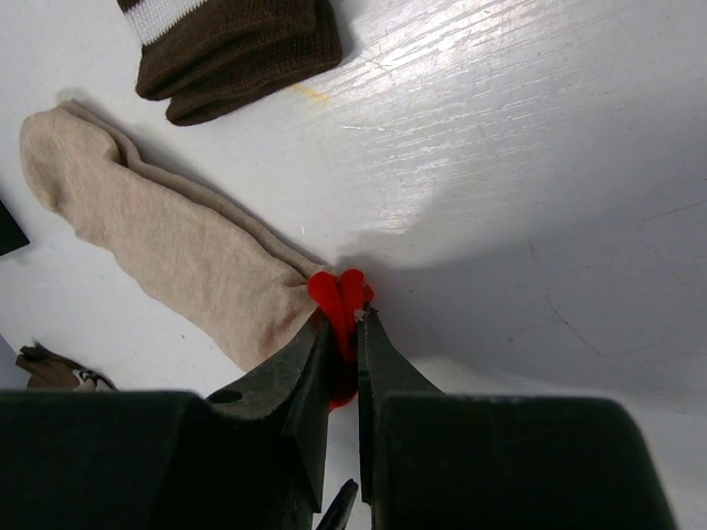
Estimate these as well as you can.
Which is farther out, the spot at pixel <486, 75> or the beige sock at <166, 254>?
the beige sock at <166, 254>
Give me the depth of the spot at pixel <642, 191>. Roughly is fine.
approx. 4 inches
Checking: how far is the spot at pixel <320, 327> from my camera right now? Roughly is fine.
approx. 5 inches
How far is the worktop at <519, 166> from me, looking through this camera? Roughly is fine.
approx. 4 inches
